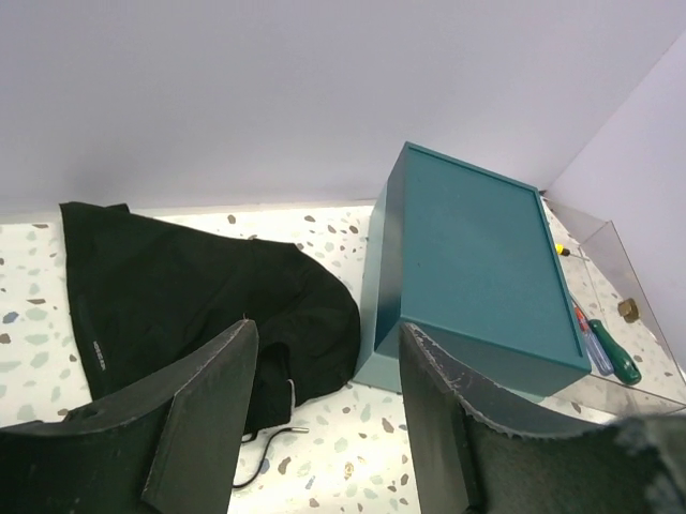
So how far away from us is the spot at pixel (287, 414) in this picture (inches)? Approx. 17.1 in
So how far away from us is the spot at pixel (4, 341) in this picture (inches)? Approx. 17.6 in
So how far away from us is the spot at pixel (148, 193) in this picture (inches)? Approx. 24.1 in
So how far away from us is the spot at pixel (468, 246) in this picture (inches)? Approx. 20.9 in
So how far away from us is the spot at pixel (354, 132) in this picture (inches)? Approx. 26.3 in
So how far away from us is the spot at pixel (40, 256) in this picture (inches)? Approx. 20.4 in
